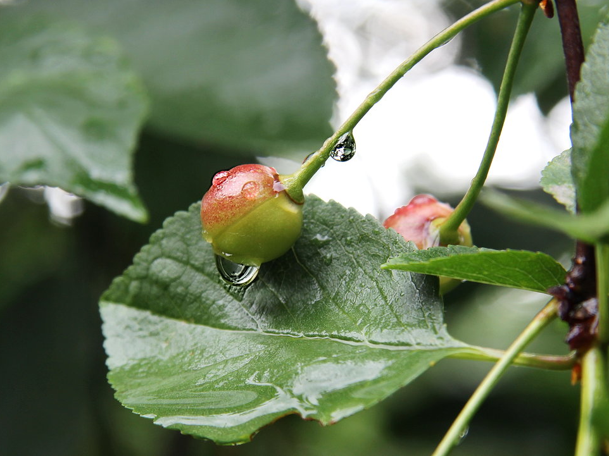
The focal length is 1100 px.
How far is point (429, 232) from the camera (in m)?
0.136
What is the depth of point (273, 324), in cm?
12.9
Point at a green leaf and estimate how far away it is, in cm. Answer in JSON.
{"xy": [270, 326], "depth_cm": 12.9}
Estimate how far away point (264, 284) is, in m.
0.132
